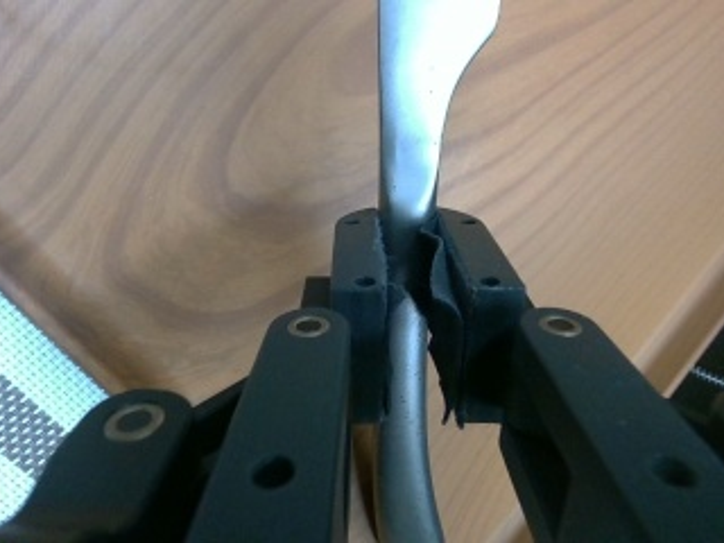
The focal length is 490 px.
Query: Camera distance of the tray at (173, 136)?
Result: 11.6 cm, roughly.
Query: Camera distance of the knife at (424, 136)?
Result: 9.1 cm, roughly.
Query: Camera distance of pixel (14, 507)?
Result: 11.0 cm, roughly.
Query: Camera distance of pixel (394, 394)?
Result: 10.2 cm, roughly.
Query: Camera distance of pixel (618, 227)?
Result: 17.5 cm, roughly.
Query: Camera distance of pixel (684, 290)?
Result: 18.9 cm, roughly.
